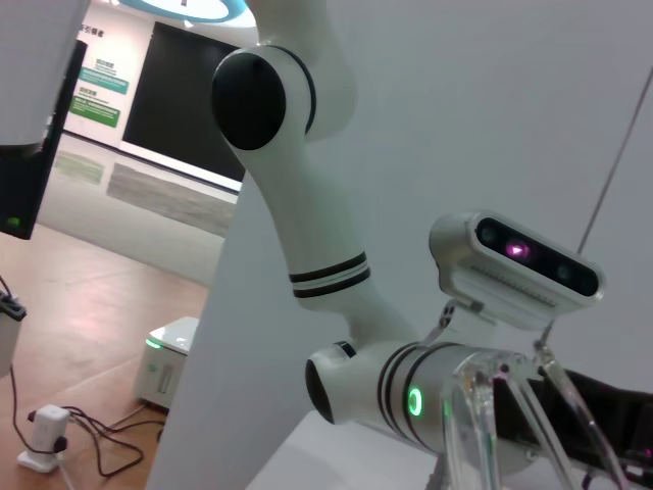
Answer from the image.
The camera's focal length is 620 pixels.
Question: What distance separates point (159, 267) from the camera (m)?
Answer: roughly 3.363 metres

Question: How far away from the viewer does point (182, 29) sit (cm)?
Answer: roughly 455.1 centimetres

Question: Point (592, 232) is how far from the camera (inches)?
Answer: roughly 25.2 inches

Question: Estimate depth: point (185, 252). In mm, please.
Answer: roughly 3583 millimetres

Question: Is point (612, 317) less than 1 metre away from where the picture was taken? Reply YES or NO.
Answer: YES

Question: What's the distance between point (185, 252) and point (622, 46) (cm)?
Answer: roughly 318.6 centimetres

